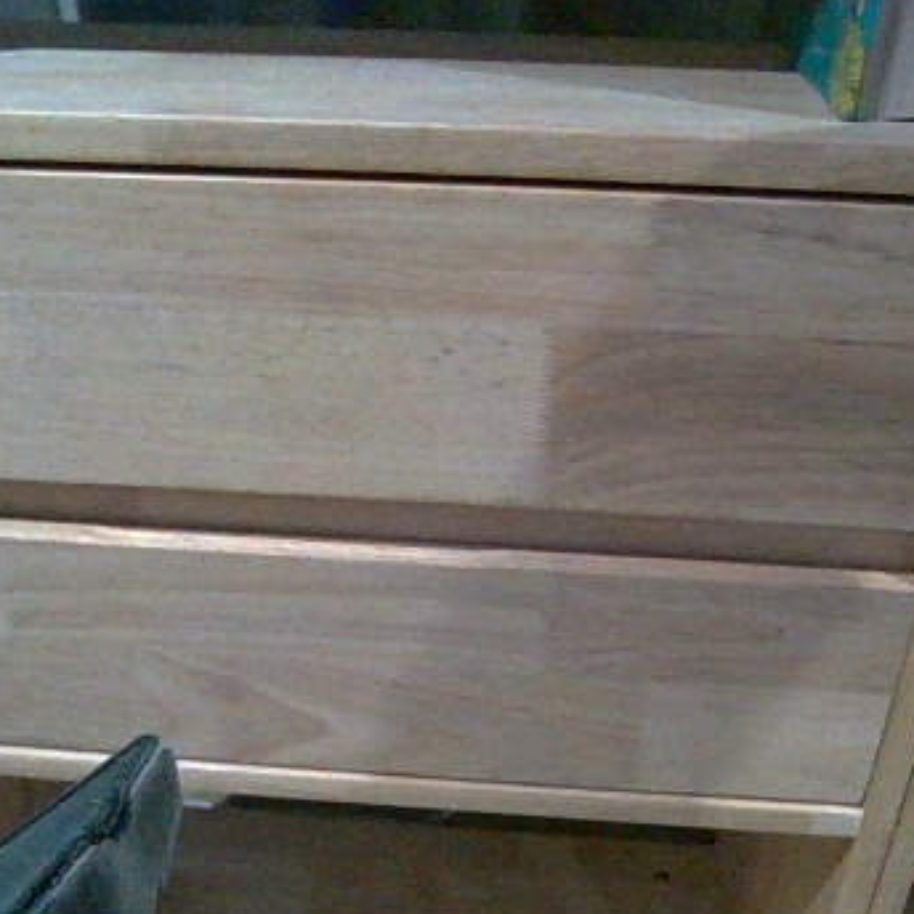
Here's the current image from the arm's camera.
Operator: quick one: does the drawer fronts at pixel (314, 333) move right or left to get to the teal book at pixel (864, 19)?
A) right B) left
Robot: A
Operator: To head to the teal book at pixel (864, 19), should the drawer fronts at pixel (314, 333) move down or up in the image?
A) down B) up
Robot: B
